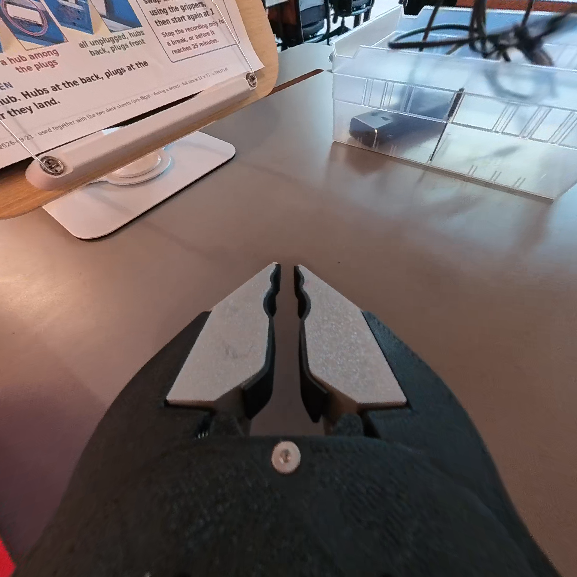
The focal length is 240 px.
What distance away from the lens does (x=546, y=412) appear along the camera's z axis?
0.491ft

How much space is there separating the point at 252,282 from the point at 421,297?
0.502 feet

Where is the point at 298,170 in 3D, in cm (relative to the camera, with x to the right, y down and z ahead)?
(1.3, -15.0, 30.9)

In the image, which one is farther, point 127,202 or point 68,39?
point 127,202

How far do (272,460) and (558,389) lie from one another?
210mm

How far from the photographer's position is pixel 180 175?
30.6 centimetres

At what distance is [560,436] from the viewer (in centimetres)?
14.3

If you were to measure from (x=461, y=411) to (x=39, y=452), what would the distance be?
0.226 metres

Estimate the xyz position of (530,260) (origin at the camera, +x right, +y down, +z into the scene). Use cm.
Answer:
(21.5, -2.5, 21.5)

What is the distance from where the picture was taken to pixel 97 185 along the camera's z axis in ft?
0.985

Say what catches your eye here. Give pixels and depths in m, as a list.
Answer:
- brown table (343,249): 0.231 m
- document stand (140,175): 0.301 m
- dark grey hub (390,123): 0.287 m

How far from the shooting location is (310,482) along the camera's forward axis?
0.046 meters

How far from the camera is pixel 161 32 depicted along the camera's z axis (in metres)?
0.200

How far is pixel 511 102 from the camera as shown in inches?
8.66

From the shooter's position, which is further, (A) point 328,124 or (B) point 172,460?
(A) point 328,124

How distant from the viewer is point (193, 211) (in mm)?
272

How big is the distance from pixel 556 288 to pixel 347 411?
0.247 meters

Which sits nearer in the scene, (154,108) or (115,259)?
(154,108)
